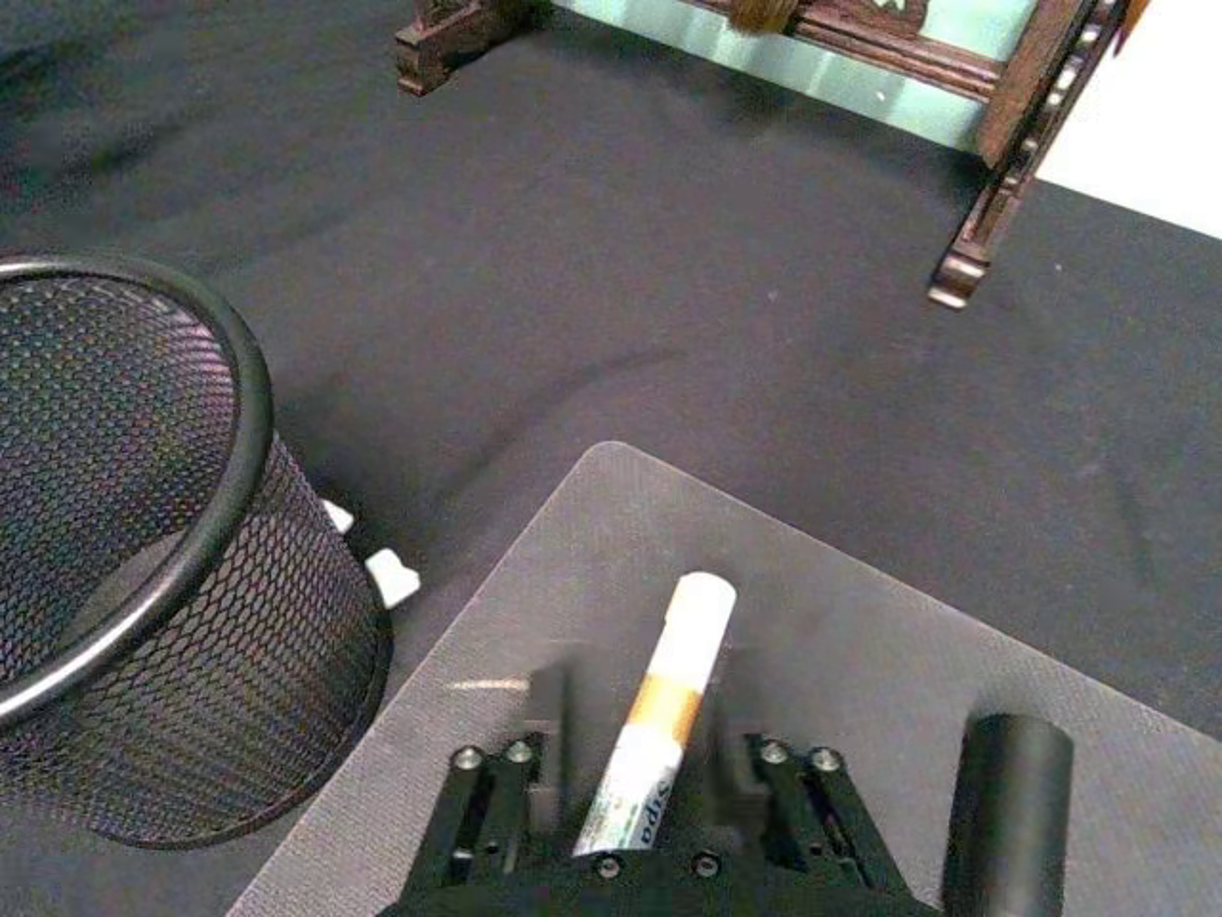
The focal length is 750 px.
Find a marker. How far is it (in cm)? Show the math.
Position in the image: (638, 782)
Edges: (632, 710), (690, 733)
Apparent size = sqrt((690 - 632)**2 + (733 - 710)**2) = 62 px
True size ~ 1.4 cm
Depth = focal length * true size / apparent size = 750 * 1.4 / 62 = 16.9 cm
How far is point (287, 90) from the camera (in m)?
0.342
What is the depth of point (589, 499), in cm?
21.9
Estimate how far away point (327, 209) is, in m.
0.295
